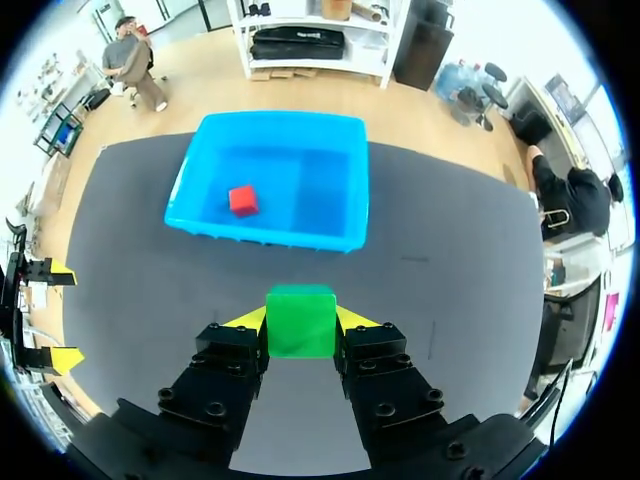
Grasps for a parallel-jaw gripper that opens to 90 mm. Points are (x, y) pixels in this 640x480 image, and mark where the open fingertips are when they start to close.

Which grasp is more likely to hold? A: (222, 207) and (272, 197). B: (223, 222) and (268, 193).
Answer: A

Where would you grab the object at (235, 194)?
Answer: [[228, 210], [266, 200]]

